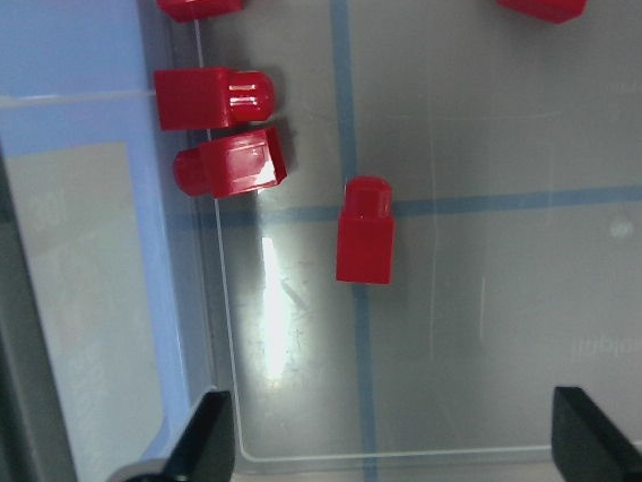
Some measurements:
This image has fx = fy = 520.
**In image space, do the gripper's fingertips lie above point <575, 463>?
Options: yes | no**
yes

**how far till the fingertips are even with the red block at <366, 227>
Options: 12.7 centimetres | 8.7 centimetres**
12.7 centimetres

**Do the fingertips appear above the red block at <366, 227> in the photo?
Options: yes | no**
no

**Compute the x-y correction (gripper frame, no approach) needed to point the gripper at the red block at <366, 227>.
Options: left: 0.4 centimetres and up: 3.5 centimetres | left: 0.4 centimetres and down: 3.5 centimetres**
left: 0.4 centimetres and up: 3.5 centimetres

